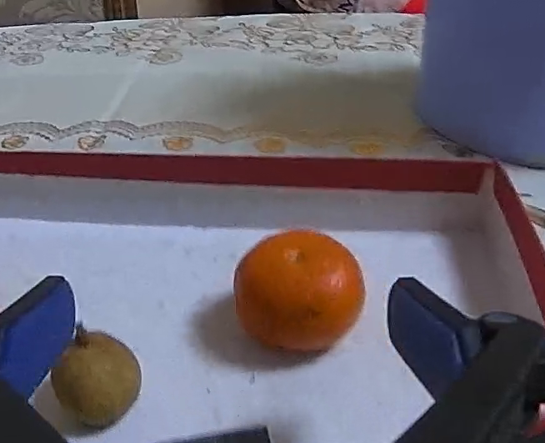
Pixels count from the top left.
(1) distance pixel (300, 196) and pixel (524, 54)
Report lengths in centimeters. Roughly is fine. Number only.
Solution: 15
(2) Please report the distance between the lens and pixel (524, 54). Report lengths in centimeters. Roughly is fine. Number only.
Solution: 31
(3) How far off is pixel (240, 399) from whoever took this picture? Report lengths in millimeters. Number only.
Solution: 201
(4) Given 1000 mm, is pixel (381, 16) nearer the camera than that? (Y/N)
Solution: Y.
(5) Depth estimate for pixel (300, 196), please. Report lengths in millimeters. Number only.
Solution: 269
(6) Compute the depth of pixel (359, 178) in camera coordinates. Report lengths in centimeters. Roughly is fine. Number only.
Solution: 26
